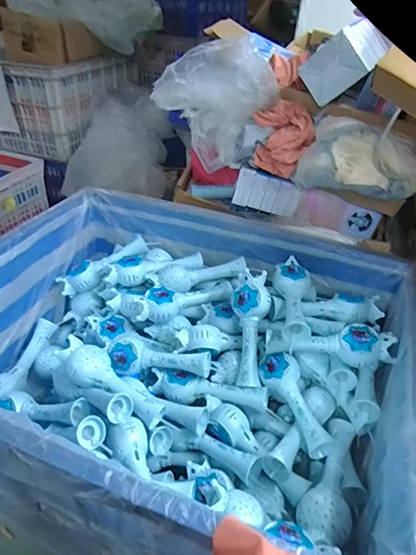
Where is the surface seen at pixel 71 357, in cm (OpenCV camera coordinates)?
(-25.8, 15.1, 73.3)

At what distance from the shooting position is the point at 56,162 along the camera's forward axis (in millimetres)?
1785

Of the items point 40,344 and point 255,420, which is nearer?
point 255,420

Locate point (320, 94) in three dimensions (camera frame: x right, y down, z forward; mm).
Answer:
(215, -350, 744)

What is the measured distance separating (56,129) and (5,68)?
0.30 m

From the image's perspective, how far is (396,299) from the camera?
80.3 cm

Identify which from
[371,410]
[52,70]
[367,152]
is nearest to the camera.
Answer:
[371,410]

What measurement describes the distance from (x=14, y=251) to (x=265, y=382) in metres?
0.57

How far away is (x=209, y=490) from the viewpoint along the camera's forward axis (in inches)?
23.80

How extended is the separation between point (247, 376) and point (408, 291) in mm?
352

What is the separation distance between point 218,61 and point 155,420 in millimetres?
694

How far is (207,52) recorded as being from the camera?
29.61 inches

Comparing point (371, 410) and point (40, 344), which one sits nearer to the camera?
point (371, 410)

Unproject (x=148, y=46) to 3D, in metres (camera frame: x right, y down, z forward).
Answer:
(-0.379, -1.460, 2.468)

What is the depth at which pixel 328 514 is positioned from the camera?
0.56 metres

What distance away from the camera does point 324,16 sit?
106.8 cm

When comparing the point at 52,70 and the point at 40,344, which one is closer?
the point at 40,344

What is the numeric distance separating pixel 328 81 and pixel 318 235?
0.988 feet

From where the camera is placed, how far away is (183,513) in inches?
15.83

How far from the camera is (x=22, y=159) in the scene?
1.96 meters

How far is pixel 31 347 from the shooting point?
0.86m

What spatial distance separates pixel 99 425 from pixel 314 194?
67.0cm

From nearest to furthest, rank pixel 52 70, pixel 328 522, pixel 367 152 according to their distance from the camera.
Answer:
1. pixel 328 522
2. pixel 367 152
3. pixel 52 70
